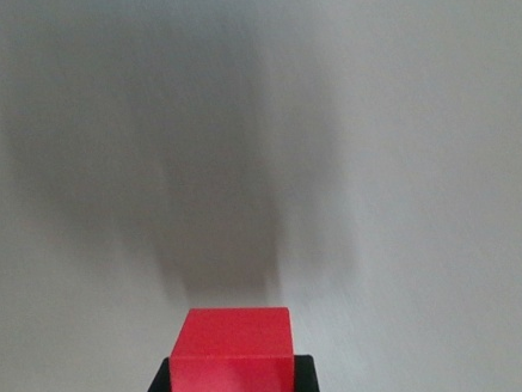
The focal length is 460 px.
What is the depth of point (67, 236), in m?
0.200
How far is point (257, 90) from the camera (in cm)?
19.5
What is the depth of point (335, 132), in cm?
19.8
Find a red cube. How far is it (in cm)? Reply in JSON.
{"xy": [232, 360], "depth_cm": 12.9}
